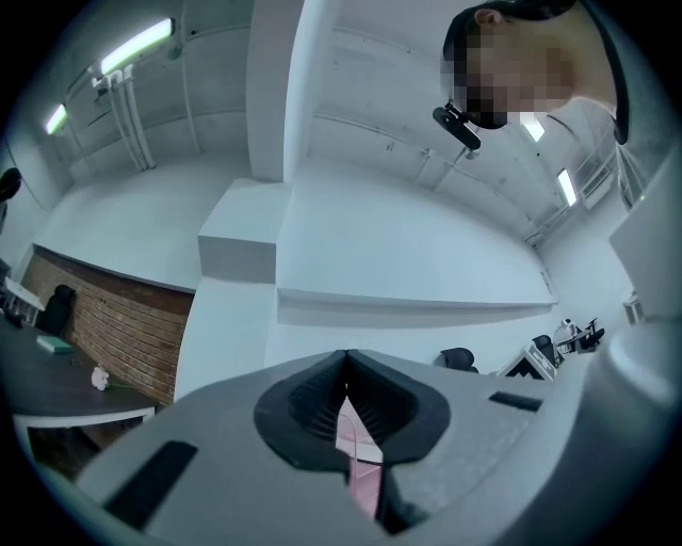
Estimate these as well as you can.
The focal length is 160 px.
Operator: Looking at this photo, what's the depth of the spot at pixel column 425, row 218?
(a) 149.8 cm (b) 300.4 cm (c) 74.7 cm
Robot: a
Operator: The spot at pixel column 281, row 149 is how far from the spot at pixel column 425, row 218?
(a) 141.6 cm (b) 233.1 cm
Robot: a
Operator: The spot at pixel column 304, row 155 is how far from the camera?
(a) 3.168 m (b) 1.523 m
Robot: b
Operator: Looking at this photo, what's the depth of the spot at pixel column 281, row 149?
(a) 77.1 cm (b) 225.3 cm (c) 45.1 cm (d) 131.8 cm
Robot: a
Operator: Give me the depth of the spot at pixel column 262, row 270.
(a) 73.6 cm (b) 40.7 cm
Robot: a
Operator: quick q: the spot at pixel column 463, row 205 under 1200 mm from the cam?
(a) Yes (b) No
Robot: b
